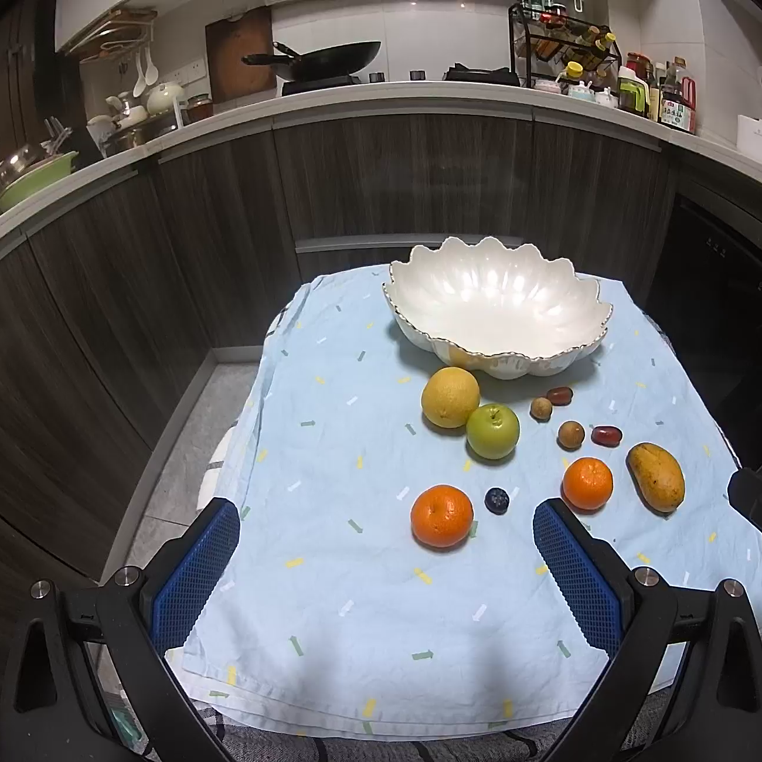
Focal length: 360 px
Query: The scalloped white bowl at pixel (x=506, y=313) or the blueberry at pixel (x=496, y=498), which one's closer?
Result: The blueberry
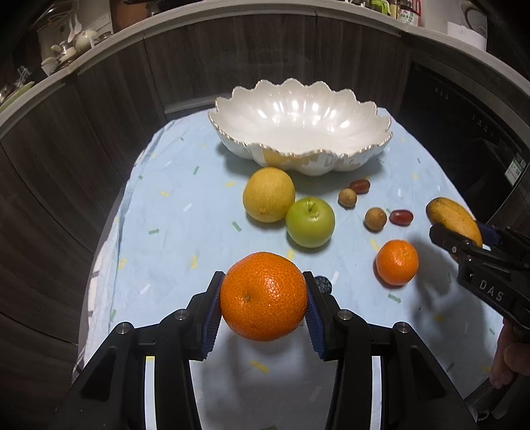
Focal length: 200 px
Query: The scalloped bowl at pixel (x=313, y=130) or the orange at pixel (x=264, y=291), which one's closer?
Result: The orange
